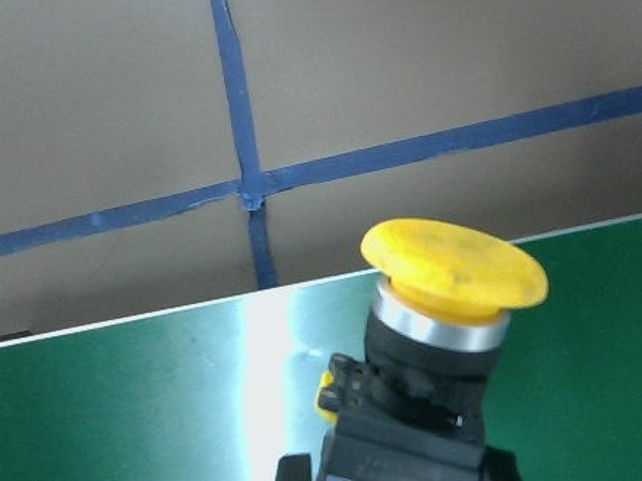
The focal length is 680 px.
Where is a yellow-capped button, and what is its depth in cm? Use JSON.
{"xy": [454, 274], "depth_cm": 14.3}
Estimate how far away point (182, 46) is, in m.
0.300
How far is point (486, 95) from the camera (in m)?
0.268
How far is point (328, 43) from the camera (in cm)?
28.3
